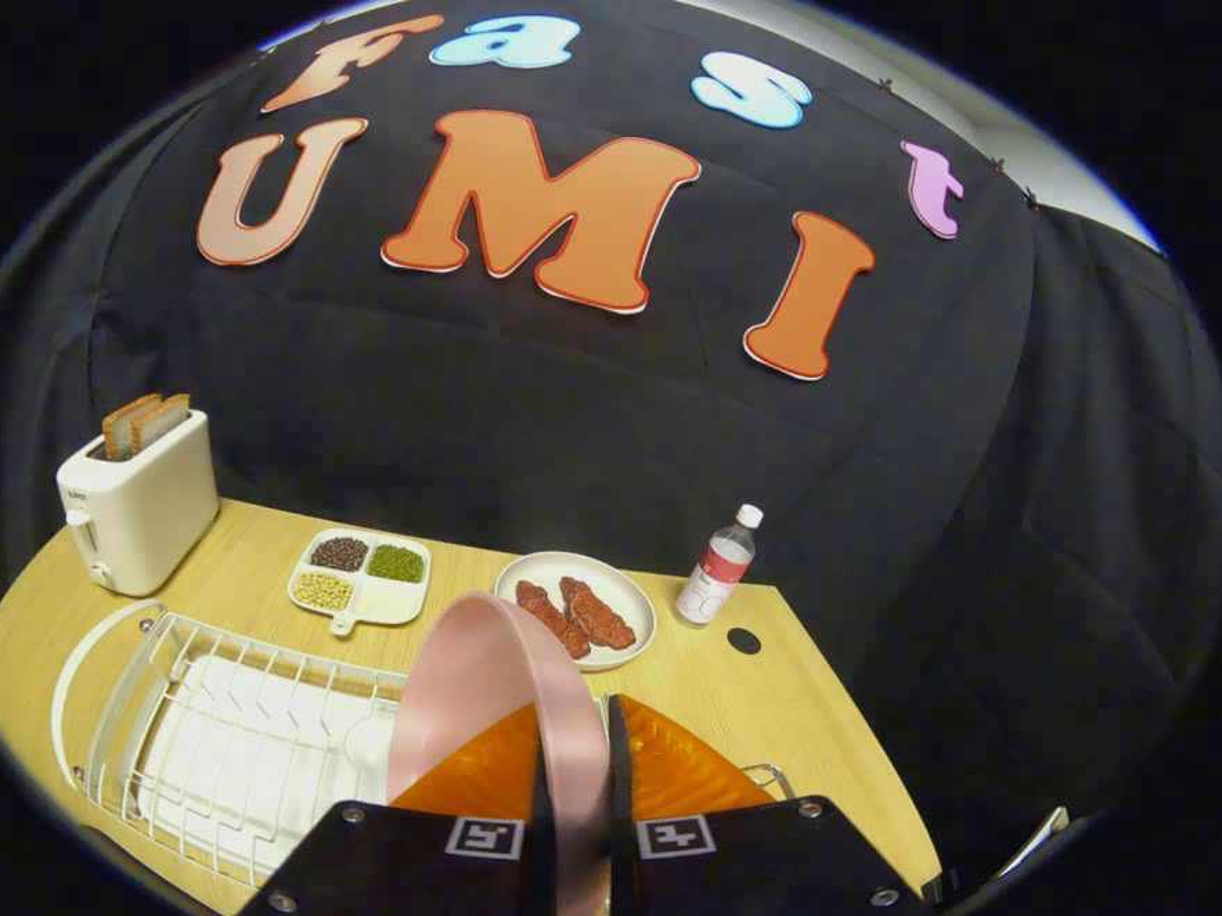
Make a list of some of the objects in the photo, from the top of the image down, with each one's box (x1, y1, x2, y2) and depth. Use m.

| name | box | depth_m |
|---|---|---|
| orange letter | [743, 212, 875, 381] | 0.539 |
| plastic bottle | [674, 504, 763, 628] | 0.497 |
| white divided tray | [288, 527, 432, 636] | 0.435 |
| white plate | [493, 552, 656, 671] | 0.560 |
| fried meat piece | [560, 577, 637, 650] | 0.505 |
| fried meat piece | [516, 581, 590, 660] | 0.498 |

